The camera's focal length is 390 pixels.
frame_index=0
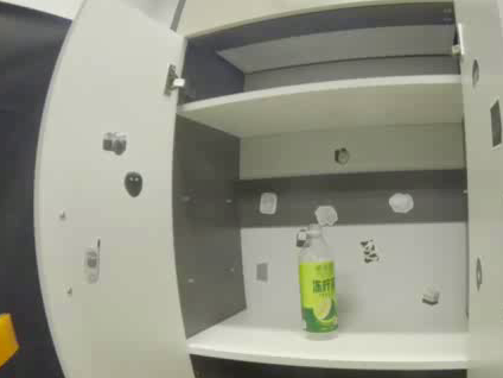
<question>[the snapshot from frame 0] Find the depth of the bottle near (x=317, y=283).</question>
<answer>62.9 cm.</answer>
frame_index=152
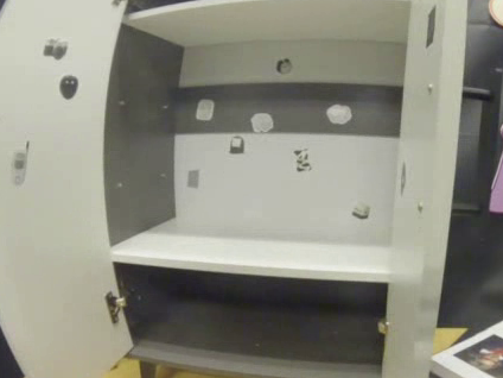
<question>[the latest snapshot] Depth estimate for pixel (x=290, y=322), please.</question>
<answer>Somewhere near 80.2 cm.</answer>
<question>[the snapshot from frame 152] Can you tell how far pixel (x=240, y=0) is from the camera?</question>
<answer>About 53.0 cm.</answer>
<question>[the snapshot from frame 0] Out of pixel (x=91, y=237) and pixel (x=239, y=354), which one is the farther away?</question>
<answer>Pixel (x=239, y=354) lies farther out.</answer>
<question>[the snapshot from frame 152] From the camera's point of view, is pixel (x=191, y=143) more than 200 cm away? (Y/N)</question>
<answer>N</answer>
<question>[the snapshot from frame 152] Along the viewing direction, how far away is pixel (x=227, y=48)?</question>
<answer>Maybe 82.9 cm.</answer>
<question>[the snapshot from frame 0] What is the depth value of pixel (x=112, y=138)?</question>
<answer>Depth: 52.5 cm.</answer>
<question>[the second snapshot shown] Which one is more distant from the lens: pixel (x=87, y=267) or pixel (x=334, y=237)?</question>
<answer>Looks like pixel (x=334, y=237).</answer>
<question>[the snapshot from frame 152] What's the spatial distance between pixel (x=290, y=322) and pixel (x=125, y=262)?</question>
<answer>38.8 cm or so.</answer>
